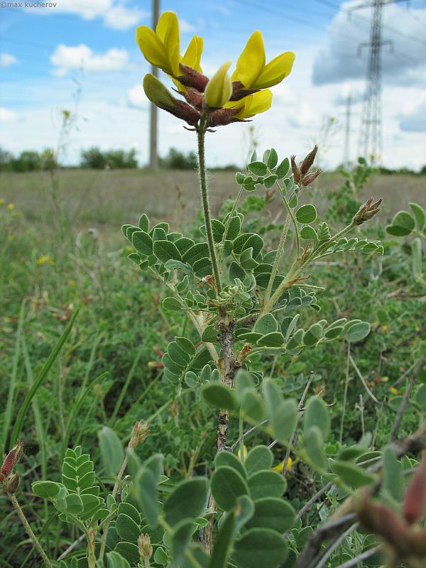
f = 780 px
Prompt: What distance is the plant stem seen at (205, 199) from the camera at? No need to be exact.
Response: Approximately 11 inches.

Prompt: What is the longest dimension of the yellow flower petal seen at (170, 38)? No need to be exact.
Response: Approximately 1 inch.

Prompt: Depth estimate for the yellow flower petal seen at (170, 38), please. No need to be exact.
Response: Approximately 11 inches.

